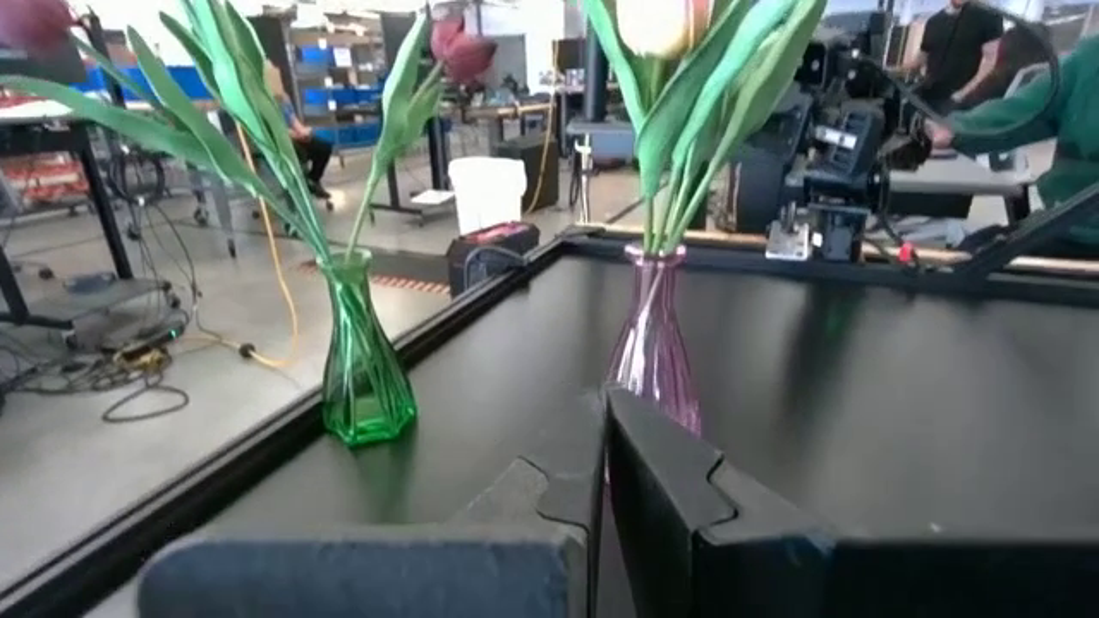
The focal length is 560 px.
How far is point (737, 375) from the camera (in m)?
0.468
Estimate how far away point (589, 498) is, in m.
0.064
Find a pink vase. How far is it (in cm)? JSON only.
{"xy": [649, 368], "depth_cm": 31.5}
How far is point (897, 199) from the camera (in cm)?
94.9
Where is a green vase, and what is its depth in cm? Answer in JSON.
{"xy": [368, 404], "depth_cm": 38.9}
